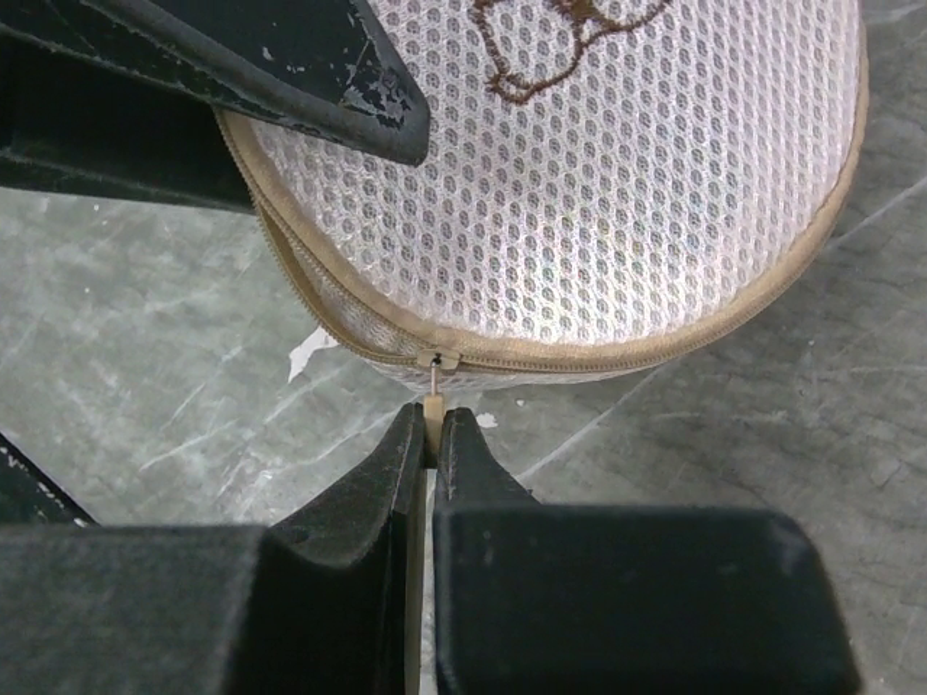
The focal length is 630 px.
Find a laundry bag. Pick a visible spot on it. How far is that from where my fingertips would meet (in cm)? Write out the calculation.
Where the fingertips would meet: at (440, 423), depth ≈ 14.9 cm
Laundry bag: at (613, 210), depth ≈ 15.1 cm
Ahead = object depth - fingertip depth = 15.1 - 14.9 = 0.2 cm
Right of the fingertips ≈ 4.2 cm
Down from the fingertips ≈ -5.1 cm
Distance = √(ahead² + right² + down²) = √(0.2² + 4.2² + (-5.1)²) = 6.6 cm
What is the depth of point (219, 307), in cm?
29.1
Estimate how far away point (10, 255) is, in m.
0.328
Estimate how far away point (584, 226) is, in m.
0.149
